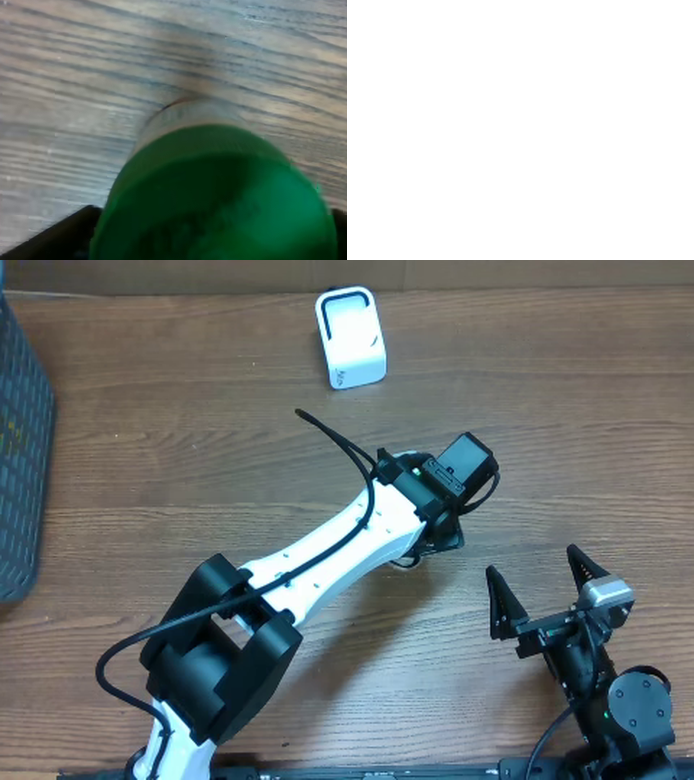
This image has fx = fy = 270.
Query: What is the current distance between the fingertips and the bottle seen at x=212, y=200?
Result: 3.6 cm
